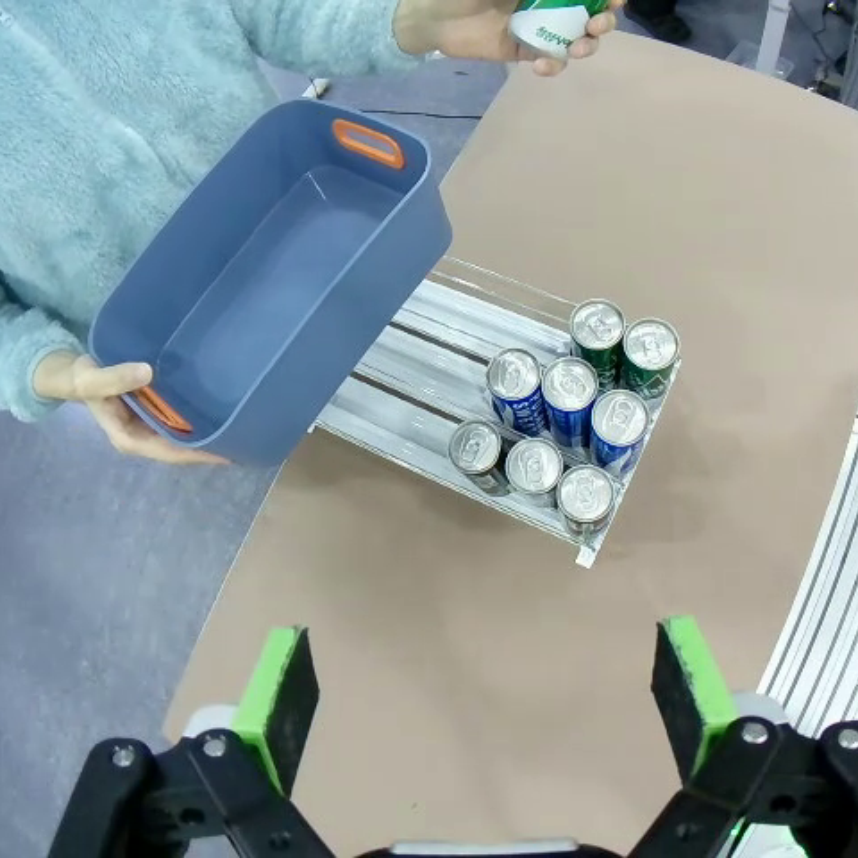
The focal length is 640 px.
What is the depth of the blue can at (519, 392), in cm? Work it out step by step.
Real size ≈ 4.4 cm
Opposite edges: (492, 396), (540, 390)
Size in pixels = √((540 - 492)² + (396 - 390)²) = 48 px
Distance = focal length × real size / size in pixels = 640 × 4.4 / 48 = 58.7 cm
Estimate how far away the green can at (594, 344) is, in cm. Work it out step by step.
Real size ≈ 4.4 cm
Opposite edges: (572, 344), (621, 344)
Size in pixels = 621 - 572 = 49 px
Distance = focal length × real size / size in pixels = 640 × 4.4 / 49 = 57.5 cm
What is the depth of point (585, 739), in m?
0.618
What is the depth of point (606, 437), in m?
0.555
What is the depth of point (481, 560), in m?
0.685
